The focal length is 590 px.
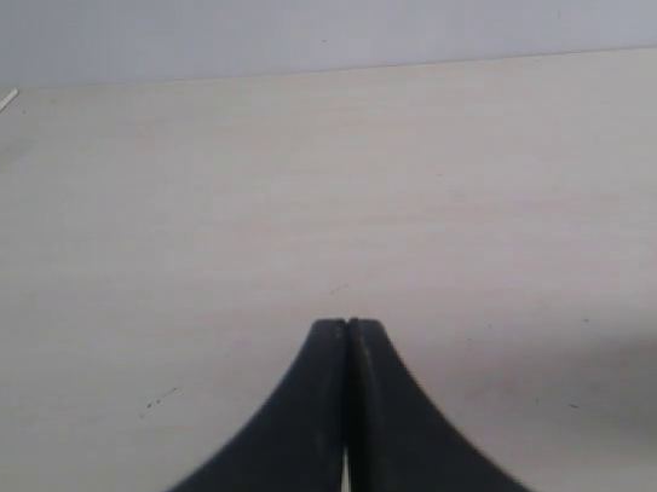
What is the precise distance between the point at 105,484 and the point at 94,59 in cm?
49.9

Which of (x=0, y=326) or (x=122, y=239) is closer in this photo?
(x=0, y=326)

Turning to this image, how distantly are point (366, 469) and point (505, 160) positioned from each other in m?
0.44

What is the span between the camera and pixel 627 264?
37.8 centimetres

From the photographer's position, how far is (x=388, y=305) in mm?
369

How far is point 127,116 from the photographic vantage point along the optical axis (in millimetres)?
608

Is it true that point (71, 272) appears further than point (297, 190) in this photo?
No

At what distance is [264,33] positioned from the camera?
2.067ft

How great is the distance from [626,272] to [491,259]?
0.08m

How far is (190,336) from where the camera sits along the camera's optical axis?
0.36 metres

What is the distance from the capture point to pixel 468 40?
0.64m

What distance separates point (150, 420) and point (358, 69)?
458 millimetres

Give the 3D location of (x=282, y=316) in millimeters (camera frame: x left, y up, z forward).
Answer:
(28, -43, 370)

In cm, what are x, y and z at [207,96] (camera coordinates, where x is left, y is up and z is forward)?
(12.9, 16.0, 63.2)

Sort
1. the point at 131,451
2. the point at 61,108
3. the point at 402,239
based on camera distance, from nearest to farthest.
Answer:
the point at 131,451, the point at 402,239, the point at 61,108

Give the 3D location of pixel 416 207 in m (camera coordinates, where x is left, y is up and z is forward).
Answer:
(-0.067, 0.029, 0.445)

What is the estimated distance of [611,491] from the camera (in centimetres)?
27.0

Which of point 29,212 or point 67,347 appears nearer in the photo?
point 67,347

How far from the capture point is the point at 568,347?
1.090 feet

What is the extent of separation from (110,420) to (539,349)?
23.2 centimetres

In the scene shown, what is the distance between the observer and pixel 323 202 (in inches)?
18.15

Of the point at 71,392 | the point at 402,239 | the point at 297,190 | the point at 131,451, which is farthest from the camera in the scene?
the point at 297,190

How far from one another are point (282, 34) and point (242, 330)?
15.21 inches
